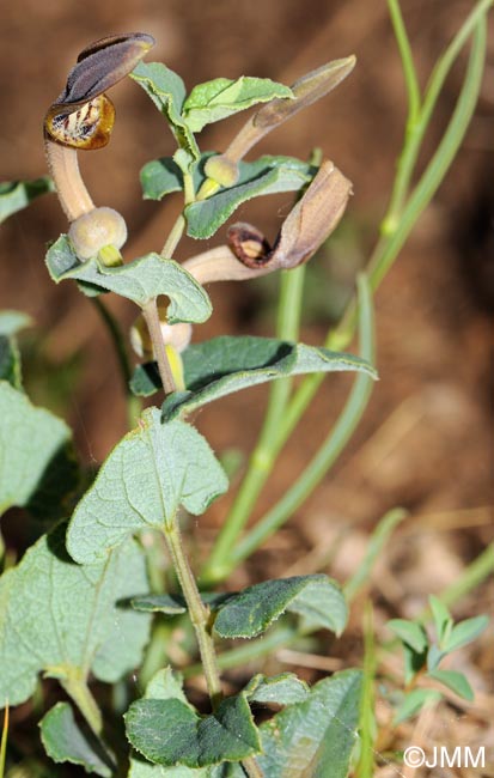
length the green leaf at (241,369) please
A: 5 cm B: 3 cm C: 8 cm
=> B
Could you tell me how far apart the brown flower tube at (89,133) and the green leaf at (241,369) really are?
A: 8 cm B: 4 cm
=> B
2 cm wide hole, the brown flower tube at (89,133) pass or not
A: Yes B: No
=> A
